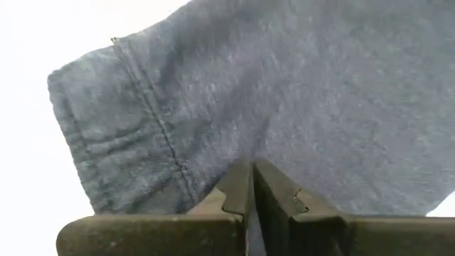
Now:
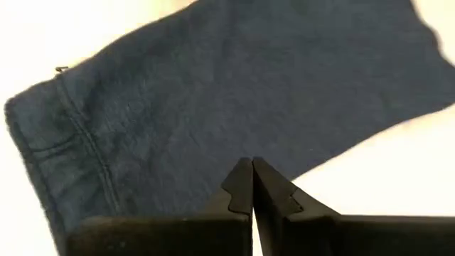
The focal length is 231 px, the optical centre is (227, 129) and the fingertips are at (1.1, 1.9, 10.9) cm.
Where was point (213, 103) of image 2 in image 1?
[320, 83]
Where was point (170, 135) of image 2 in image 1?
[265, 126]
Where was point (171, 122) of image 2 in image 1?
[267, 108]
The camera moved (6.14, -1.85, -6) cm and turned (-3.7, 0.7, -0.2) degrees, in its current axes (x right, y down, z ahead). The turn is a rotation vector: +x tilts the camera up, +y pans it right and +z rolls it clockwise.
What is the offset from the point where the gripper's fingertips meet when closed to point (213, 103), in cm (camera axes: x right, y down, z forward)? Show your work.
In image 1: (320, 83)
Lens distortion: small
With the camera's turn undone = (320, 83) rotated by (3.7, -0.7, 0.2) degrees = (318, 68)
Shift in x = 318 - 213 = 105 px
Pixels from centre = 318 - 227 = 91 px
Depth = (focal length × move right - pixels from centre × move ahead) / shift = (231 × 6.14 - 91 × (-6)) / 105 = (1418.34 - (-546)) / 105 = 1964.34 / 105 = 18.7 cm
Right of the camera = (x - centre x) × depth / focal length = (213 - 227) × 18.7 / 231 = -1.1 cm
Down from the camera = (y - centre y) × depth / focal length = (103 - 129) × 18.7 / 231 = -2.1 cm
From the fingertips = (right, down, depth) - fingertips = (-1.1, -2.1, 18.7) - (1.1, 1.9, 10.9) = (-2.2, -4.0, 7.8) cm
Would the fingertips close on that exact spot? no
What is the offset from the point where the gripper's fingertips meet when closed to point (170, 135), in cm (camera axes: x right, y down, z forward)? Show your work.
In image 1: (265, 126)
Lens distortion: small
With the camera's turn undone = (265, 126) rotated by (3.7, -0.7, 0.2) degrees = (262, 111)
Shift in x = 262 - 170 = 92 px
Pixels from centre = 262 - 227 = 35 px
Depth = (focal length × move right - pixels from centre × move ahead) / shift = (231 × 6.14 - 35 × (-6)) / 92 = (1418.34 - (-210)) / 92 = 1628.34 / 92 = 17.7 cm
Right of the camera = (x - centre x) × depth / focal length = (170 - 227) × 17.7 / 231 = -4.4 cm
Down from the camera = (y - centre y) × depth / focal length = (135 - 129) × 17.7 / 231 = 0.5 cm
From the fingertips = (right, down, depth) - fingertips = (-4.4, 0.5, 17.7) - (1.1, 1.9, 10.9) = (-5.5, -1.4, 6.8) cm
Would the fingertips close on that exact spot? no
